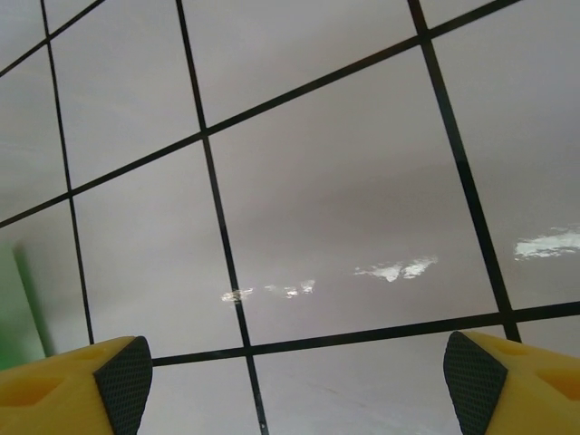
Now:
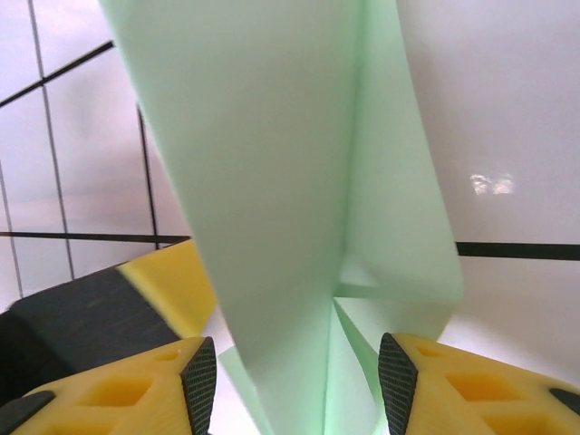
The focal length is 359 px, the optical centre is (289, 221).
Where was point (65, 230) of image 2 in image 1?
out of view
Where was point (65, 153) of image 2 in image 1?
out of view
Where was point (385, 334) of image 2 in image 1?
on the gripper
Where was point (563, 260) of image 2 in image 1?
[187, 362]
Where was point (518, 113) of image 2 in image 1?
[160, 287]
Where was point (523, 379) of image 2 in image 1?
on the gripper
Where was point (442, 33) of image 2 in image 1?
[128, 247]
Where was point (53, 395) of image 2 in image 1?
on the gripper
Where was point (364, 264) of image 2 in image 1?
hidden
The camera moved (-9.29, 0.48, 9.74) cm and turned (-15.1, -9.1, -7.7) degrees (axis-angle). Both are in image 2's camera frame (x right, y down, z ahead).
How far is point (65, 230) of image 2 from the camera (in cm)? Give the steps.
In image 1: out of view, so can't triangulate
Estimated depth ≈ 23.8 cm
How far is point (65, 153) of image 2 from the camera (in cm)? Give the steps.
In image 1: out of view, so can't triangulate
Estimated depth ≈ 22.3 cm
